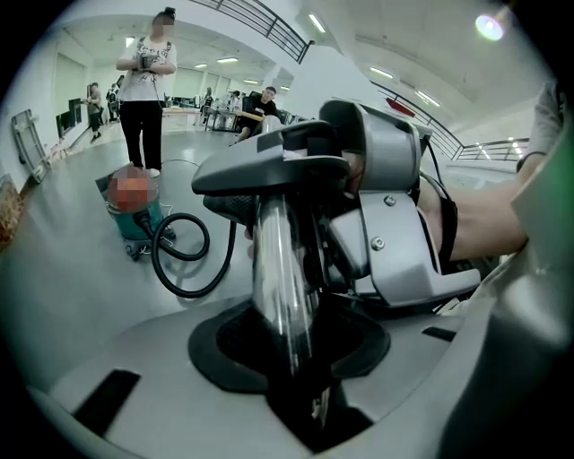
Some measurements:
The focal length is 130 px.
Question: Along the viewing direction, how far away is the spot at (171,279)?
a: 112 centimetres
b: 34 centimetres
c: 19 centimetres
d: 62 centimetres
Answer: d

Question: Along the viewing direction, how far away is the spot at (229,281)?
a: 50 centimetres
b: 78 centimetres
Answer: b

Question: Along the viewing direction, how far away is the spot at (282,102)?
a: 48 centimetres
b: 179 centimetres
c: 93 centimetres
d: 345 centimetres
Answer: d

Question: Along the viewing direction, how far away is the spot at (222,234)?
a: 100 centimetres
b: 15 centimetres
c: 53 centimetres
d: 28 centimetres
Answer: a

